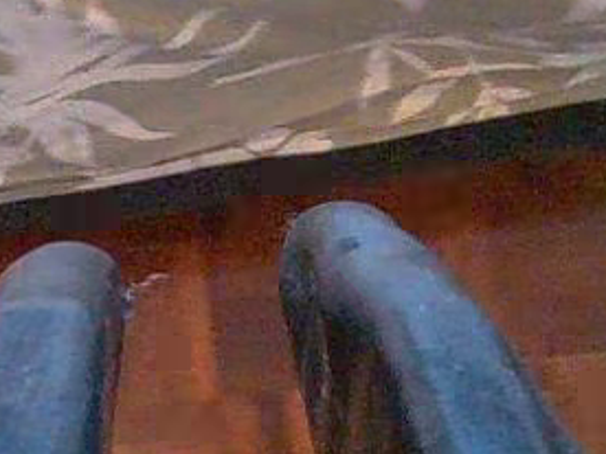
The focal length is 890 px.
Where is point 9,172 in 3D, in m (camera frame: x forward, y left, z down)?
(0.487, 0.167, -0.031)

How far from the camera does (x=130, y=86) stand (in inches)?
17.14

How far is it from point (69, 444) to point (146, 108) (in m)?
0.41

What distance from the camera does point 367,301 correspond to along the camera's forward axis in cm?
7.4

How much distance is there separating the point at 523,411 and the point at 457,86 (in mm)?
486

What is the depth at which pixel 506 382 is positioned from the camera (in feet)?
0.22

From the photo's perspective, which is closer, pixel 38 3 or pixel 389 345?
pixel 389 345

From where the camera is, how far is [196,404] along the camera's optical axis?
69.6 cm

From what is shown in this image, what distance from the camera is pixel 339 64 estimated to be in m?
0.47

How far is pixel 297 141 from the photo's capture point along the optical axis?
0.55 meters

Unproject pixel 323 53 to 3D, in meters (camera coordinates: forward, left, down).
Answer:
(0.457, -0.009, -0.086)

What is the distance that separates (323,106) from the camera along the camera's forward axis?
51.8 centimetres

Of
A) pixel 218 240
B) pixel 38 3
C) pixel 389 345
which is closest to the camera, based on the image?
pixel 389 345

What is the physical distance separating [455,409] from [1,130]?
1.357ft

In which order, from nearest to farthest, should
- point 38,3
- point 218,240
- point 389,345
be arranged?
1. point 389,345
2. point 38,3
3. point 218,240

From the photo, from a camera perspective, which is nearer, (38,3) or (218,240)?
(38,3)

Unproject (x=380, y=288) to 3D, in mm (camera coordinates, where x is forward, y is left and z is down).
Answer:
(75, -6, 5)

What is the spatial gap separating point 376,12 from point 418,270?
1.211ft

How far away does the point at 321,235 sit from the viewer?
8.8cm

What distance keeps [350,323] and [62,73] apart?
0.36 metres

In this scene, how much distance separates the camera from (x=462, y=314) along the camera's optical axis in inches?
2.86
